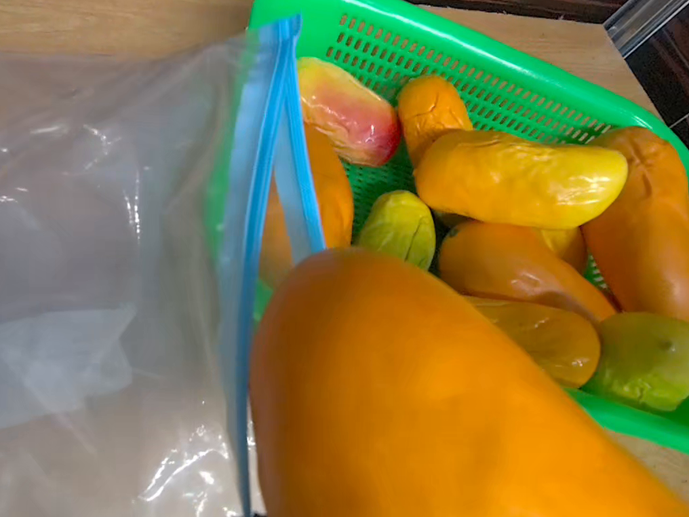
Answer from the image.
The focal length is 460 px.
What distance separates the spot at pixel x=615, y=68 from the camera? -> Around 688mm.
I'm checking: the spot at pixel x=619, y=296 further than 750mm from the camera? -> No.
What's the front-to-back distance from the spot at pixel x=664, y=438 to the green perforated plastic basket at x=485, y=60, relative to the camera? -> Around 99mm.
